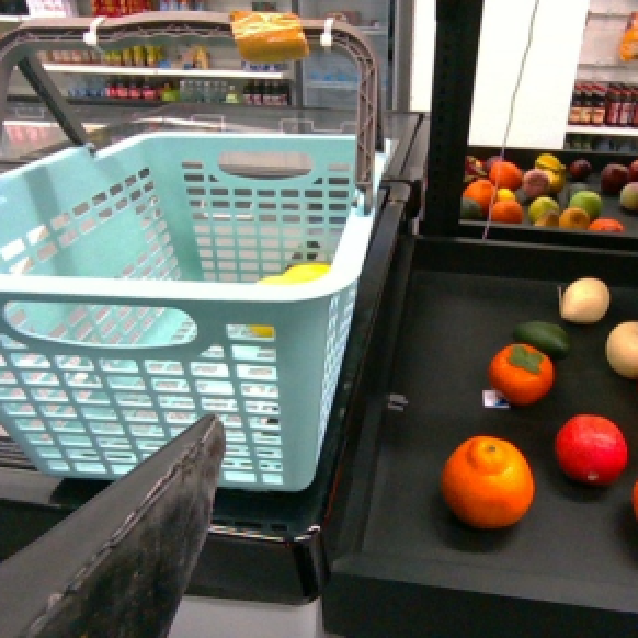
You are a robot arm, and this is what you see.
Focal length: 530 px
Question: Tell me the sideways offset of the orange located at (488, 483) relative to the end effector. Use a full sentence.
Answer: The lateral offset of the orange located at (488, 483) from the gripper fingertips is 90 millimetres to the right.

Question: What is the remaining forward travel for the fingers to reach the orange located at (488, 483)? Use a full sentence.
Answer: In the pointing direction, the distance still to close between the jaws and the orange located at (488, 483) is 292 millimetres.

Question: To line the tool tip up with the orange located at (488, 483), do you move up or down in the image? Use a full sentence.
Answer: Going by the hand-eye camera, the hand must shift toward the orange located at (488, 483) down.

